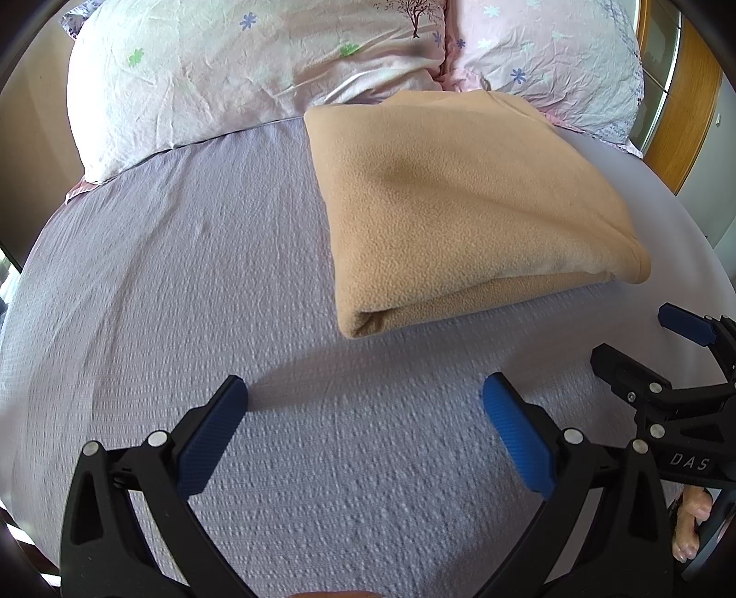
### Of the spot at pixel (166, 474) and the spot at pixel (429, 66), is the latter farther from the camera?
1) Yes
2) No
1

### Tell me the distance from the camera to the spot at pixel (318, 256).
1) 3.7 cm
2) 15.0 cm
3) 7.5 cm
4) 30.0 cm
2

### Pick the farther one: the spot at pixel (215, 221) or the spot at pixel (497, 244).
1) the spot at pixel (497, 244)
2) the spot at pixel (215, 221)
2

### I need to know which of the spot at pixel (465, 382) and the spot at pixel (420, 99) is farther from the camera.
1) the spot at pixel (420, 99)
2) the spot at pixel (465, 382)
1

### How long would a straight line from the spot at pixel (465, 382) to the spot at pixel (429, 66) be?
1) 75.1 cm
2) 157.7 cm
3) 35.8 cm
3

